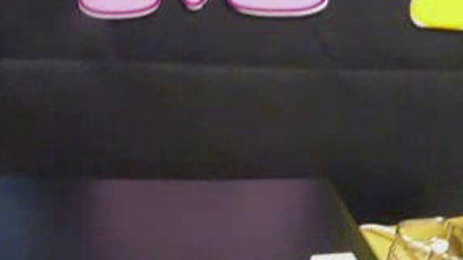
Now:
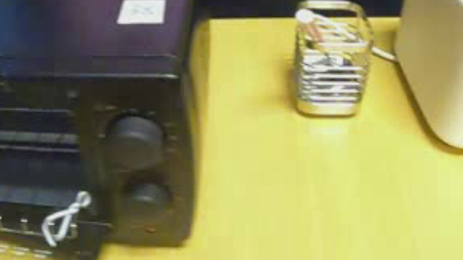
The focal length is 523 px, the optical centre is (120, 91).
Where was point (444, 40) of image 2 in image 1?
out of view
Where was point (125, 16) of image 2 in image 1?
out of view
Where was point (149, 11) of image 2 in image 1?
out of view
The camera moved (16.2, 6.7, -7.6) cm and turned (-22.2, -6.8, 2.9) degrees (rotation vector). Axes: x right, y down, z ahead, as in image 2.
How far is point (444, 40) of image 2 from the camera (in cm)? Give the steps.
Match in image 1: out of view, so can't triangulate
Depth ≈ 44.2 cm
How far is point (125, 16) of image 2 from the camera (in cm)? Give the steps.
Match in image 1: out of view, so can't triangulate
Depth ≈ 36.6 cm
